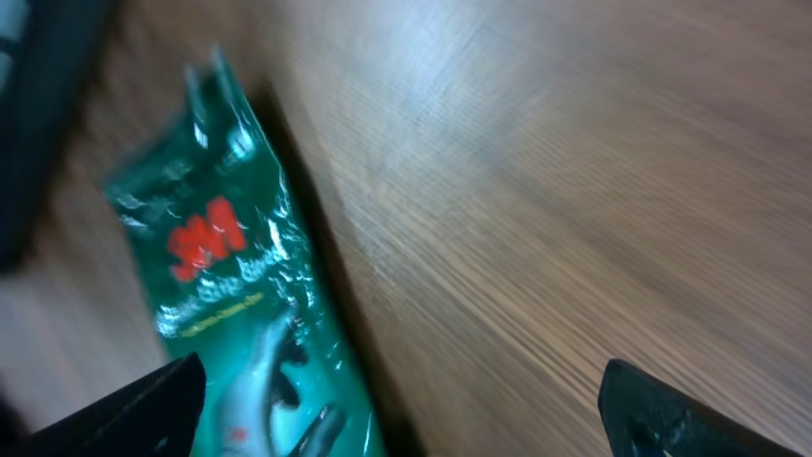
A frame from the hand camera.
**Question:** For alignment with the packet, what lateral step should the arm take in cm? Format: JSON Count right as positive.
**Answer:** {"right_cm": -10.8}

**Question:** How far should I advance the hand so its fingertips are level with the packet in cm? Format: JSON
**Answer:** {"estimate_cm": 13.6}

